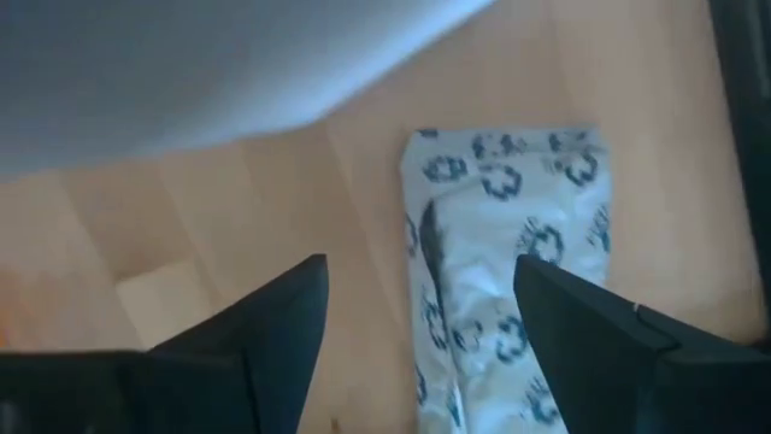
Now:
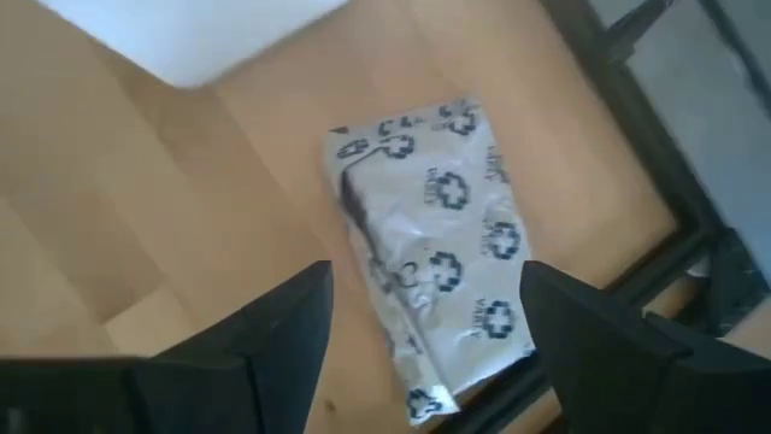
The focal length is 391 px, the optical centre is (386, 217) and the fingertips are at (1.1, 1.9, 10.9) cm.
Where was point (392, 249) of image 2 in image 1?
[460, 302]
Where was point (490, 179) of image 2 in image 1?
[591, 243]
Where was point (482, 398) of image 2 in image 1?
out of view
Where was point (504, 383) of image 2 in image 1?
out of view
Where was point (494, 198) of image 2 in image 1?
[588, 266]
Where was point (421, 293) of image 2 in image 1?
[478, 359]
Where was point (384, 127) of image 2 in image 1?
[481, 141]
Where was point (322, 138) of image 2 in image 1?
[408, 139]
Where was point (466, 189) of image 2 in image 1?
[562, 251]
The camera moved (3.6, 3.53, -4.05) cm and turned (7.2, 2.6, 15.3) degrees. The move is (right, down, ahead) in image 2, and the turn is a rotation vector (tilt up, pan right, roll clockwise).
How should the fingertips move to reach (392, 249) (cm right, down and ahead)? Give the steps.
Match in image 1: (460, 302)
Lens distortion: small
Corrected for the turn = (460, 302) rotated by (-7.2, -2.6, -15.3) degrees = (471, 332)
Parallax in y = 332 - 249 = 83 px
Pixels from centre = 332 - 217 = 115 px
Depth = (focal length × move down - pixels from centre × move ahead) / parallax = (391 × 3.53 - 115 × (-4.05)) / 83 = (1380.23 - (-465.75)) / 83 = 1845.98 / 83 = 22.2 cm
Right of the camera = (x - centre x) × depth / focal length = (392 - 386) × 22.2 / 391 = 0.3 cm
Down from the camera = (y - centre y) × depth / focal length = (249 - 217) × 22.2 / 391 = 1.8 cm
Offset = (right, down, depth) - fingertips = (0.3, 1.8, 22.2) - (1.1, 1.9, 10.9) = (-0.8, -0.1, 11.3) cm
Between the fingers? no
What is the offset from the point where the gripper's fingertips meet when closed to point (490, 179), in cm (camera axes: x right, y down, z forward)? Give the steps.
Match in image 1: (591, 243)
Lens distortion: small
Corrected for the turn = (591, 243) rotated by (-7.2, -2.6, -15.3) degrees = (577, 239)
Parallax in x = 577 - 490 = 87 px
Pixels from centre = 577 - 386 = 191 px
Depth = (focal length × move right - pixels from centre × move ahead) / parallax = (391 × 3.6 - 191 × (-4.05)) / 87 = (1407.6 - (-773.55)) / 87 = 2181.15 / 87 = 25.1 cm
Right of the camera = (x - centre x) × depth / focal length = (490 - 386) × 25.1 / 391 = 6.7 cm
Down from the camera = (y - centre y) × depth / focal length = (179 - 217) × 25.1 / 391 = -2.4 cm
Offset = (right, down, depth) - fingertips = (6.7, -2.4, 25.1) - (1.1, 1.9, 10.9) = (5.6, -4.3, 14.2) cm
Between the fingers? no
